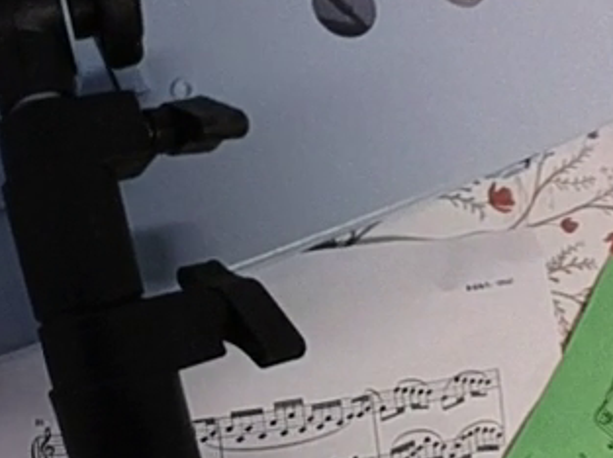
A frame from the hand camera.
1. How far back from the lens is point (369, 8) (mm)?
188 millimetres
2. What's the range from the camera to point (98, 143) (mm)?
117 millimetres
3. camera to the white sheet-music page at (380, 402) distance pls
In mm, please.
209 millimetres
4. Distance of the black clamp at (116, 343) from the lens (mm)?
111 millimetres
